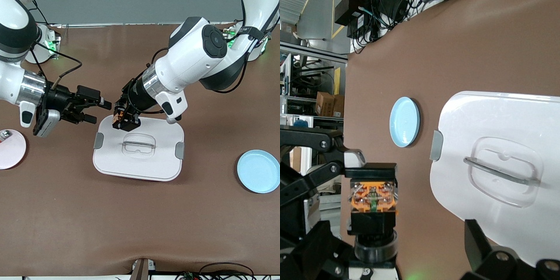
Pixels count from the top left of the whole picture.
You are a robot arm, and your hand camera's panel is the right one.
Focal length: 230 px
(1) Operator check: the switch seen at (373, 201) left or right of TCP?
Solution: left
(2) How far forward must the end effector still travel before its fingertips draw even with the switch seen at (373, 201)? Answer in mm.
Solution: approx. 12 millimeters
